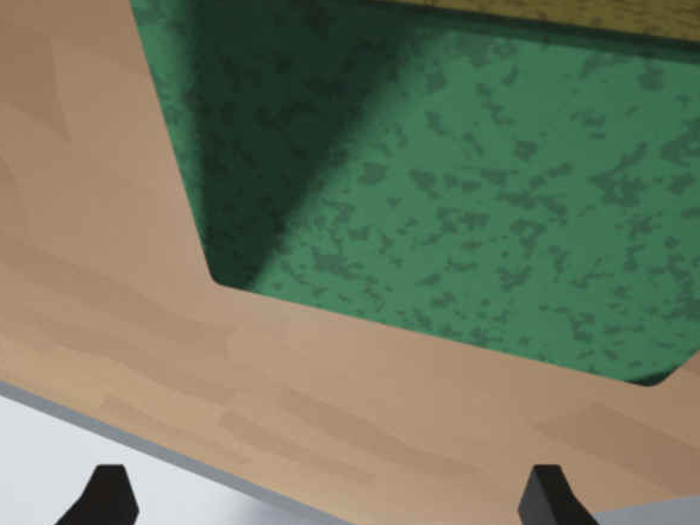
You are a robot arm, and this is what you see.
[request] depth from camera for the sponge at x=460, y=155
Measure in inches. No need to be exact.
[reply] About 3 inches.
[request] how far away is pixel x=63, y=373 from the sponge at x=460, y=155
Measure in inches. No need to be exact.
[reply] About 12 inches.
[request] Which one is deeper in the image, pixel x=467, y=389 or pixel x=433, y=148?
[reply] Pixel x=467, y=389.
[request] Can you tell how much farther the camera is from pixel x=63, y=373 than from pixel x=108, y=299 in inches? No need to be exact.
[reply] About 4 inches.
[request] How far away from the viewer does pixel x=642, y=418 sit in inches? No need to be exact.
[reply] About 6 inches.
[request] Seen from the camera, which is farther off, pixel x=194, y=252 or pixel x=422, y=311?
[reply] Pixel x=194, y=252.
